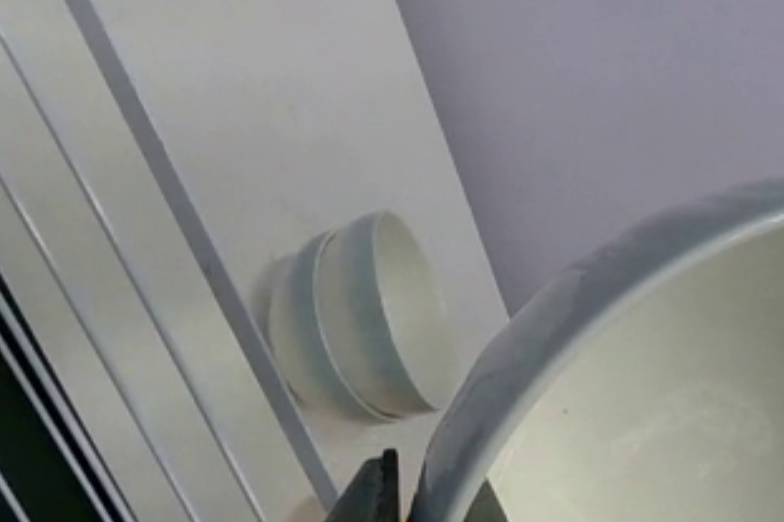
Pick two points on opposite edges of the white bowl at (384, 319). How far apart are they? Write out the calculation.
Physical size: about 10.9 cm
Edges: (352, 223), (415, 412)
Size in the image = sqrt((415 - 352)^2 + (412 - 223)^2) = 199 px
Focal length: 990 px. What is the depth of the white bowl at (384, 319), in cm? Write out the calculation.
Distance = focal length * physical size / size in the image = 990 * 10.9 / 199 = 54.2 cm
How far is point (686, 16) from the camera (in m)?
0.792
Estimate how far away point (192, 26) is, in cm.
59.9
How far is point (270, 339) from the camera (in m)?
0.575
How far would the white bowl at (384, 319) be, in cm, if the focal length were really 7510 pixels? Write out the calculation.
Distance = focal length * physical size / size in the image = 7510 * 10.9 / 199 = 411.4 cm
